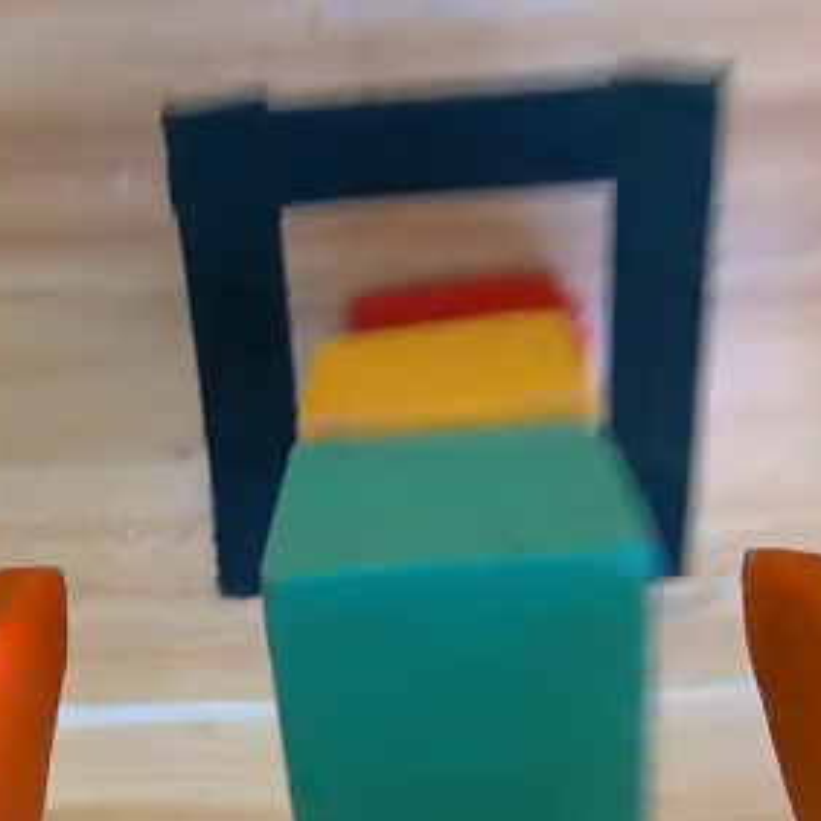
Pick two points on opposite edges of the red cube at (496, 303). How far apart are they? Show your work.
Actual size ≈ 4.2 cm
Opposite edges: (366, 296), (581, 309)
Size in pixels = √((581 - 366)² + (309 - 296)²) = 215 px
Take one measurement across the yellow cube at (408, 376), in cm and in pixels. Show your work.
Actual size ≈ 4.4 cm
Opposite edges: (306, 382), (585, 366)
Size in pixels = √((585 - 306)² + (382 - 366)²) = 279 px
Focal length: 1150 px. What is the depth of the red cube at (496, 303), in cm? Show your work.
Distance from the camera = focal length · actual size / size in pixels = 1150 · 4.2 / 215 = 22.5 cm
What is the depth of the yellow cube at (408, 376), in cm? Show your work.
Distance from the camera = focal length · actual size / size in pixels = 1150 · 4.4 / 279 = 18.1 cm
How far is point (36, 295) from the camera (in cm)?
22.9
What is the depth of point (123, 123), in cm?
21.4
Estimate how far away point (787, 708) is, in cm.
12.1
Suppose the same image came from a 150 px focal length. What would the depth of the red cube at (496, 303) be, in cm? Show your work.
Distance from the camera = focal length · actual size / size in pixels = 150 · 4.2 / 215 = 2.9 cm
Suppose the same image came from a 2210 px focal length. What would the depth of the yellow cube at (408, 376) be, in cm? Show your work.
Distance from the camera = focal length · actual size / size in pixels = 2210 · 4.4 / 279 = 34.9 cm
